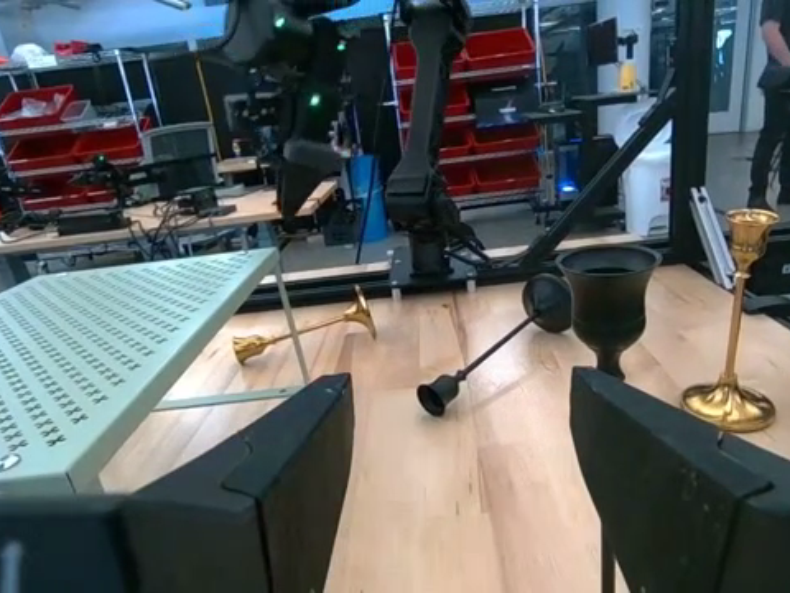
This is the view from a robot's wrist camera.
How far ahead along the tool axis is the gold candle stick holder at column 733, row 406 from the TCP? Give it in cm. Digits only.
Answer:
26.5
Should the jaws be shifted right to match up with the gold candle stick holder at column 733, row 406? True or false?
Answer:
true
